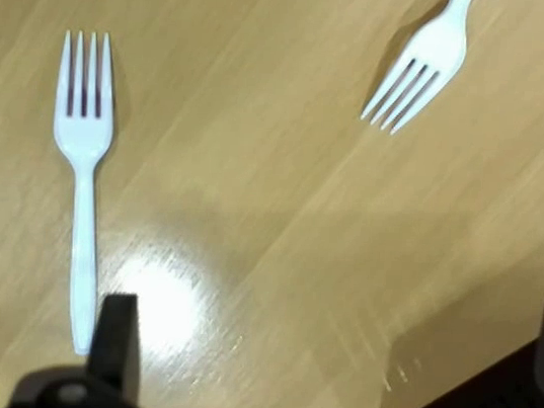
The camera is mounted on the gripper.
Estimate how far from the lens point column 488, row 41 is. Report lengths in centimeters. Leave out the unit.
35.0
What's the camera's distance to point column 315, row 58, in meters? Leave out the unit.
0.339
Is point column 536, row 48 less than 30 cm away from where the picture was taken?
No
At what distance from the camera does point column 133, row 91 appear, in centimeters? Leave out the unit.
33.0
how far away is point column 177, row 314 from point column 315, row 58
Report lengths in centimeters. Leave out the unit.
14.4
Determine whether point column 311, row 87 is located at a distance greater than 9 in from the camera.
Yes
